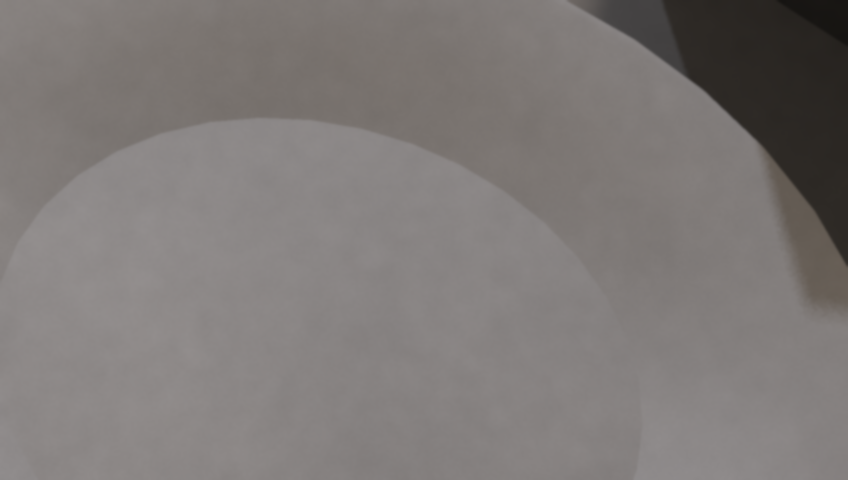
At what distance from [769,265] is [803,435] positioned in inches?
1.93

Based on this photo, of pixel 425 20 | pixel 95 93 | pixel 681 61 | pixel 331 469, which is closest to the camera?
pixel 331 469

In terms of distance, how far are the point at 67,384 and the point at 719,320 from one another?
0.152m

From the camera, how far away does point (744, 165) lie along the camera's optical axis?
0.533 meters

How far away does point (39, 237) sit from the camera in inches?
19.12

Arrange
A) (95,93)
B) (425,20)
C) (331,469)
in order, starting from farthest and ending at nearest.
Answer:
1. (425,20)
2. (95,93)
3. (331,469)

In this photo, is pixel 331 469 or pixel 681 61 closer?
pixel 331 469

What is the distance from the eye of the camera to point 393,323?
493 mm

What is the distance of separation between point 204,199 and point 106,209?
0.023 meters

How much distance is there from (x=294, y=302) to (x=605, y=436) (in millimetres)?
76

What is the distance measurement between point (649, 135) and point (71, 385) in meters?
0.162

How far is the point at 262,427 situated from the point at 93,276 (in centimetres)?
5.3

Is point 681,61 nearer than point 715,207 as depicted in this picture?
No

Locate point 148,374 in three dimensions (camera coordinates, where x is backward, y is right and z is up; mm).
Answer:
(-468, -59, -29)

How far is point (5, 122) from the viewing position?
1.634ft

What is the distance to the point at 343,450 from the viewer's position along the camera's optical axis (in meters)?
0.466

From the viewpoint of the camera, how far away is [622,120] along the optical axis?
540 mm

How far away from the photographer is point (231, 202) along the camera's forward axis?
50.6cm

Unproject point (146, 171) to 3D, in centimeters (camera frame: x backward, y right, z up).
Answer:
(-50.6, -6.4, 1.6)

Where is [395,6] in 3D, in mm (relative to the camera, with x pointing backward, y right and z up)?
(-548, -7, 59)

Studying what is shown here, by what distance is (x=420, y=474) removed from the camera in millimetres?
467

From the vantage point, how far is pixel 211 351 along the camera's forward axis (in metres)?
0.476

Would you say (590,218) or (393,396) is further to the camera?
(590,218)
